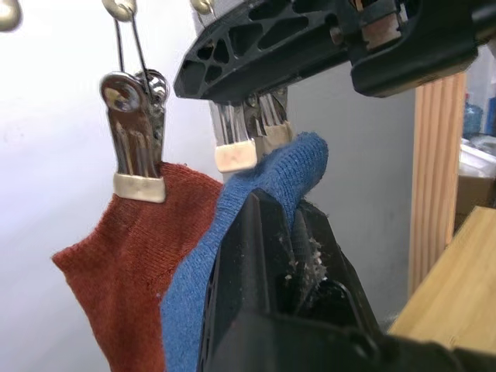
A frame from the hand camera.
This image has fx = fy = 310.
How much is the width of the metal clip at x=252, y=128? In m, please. Width-wise, the metal clip at x=252, y=128 comes in at 0.031 metres.
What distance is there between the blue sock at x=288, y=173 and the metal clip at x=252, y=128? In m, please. The vector from the blue sock at x=288, y=173 to the metal clip at x=252, y=128 has a length of 0.034 metres.
